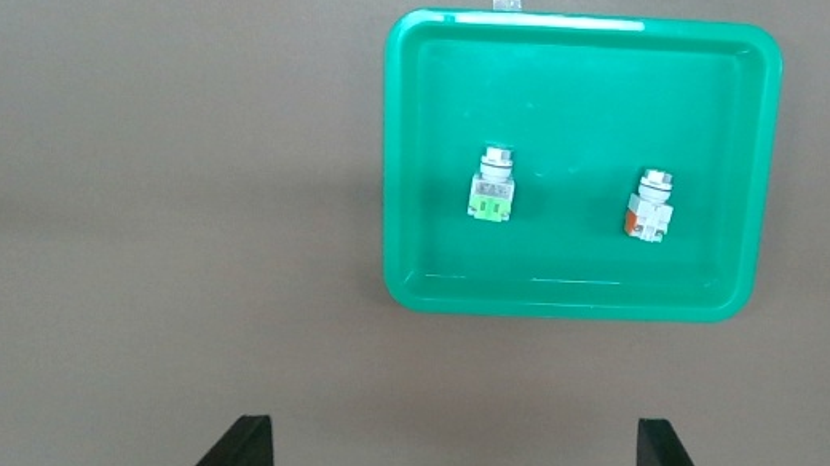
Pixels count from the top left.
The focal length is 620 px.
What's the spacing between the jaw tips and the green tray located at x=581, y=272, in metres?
0.427m
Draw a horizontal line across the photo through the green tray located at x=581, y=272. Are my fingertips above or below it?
below
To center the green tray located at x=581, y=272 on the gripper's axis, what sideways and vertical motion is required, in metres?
0.090m right, then 0.043m down
